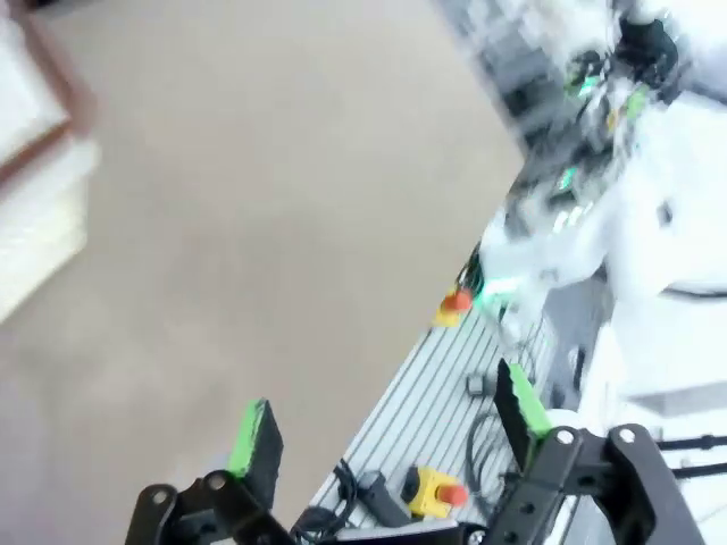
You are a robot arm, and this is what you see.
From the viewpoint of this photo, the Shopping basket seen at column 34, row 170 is 13.6 centimeters away.
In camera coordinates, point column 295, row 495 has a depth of 38.3 centimeters.
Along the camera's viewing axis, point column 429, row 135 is 63.7 centimeters out.
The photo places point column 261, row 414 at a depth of 12.5 centimeters.
